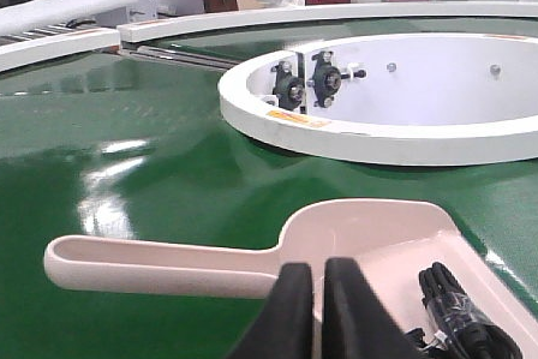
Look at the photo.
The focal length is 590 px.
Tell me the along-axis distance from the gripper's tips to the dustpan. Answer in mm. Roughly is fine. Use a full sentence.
Counting only the direction the gripper points, the dustpan is ahead of the jaw tips by 309 millimetres.
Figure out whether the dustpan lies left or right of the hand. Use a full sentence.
To line up with the dustpan, the gripper must shift right.
